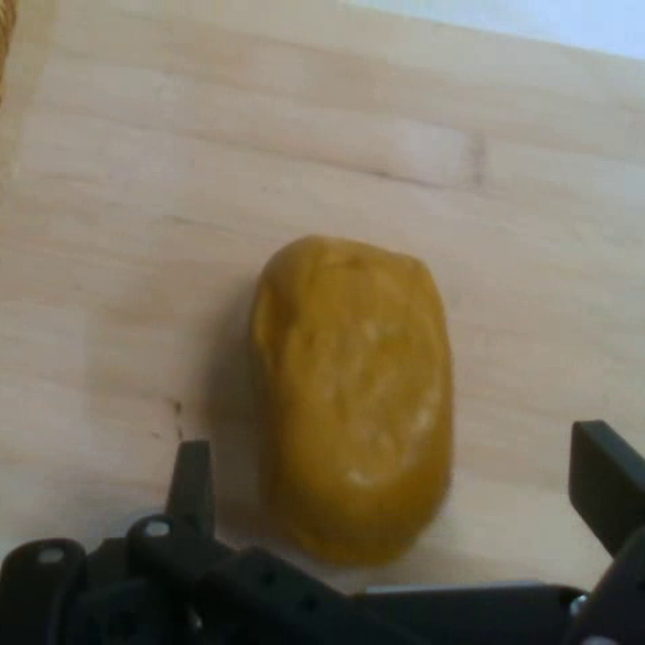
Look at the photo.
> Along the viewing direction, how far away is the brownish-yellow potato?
212 mm
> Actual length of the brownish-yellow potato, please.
87 mm
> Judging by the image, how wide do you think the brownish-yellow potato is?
49 mm
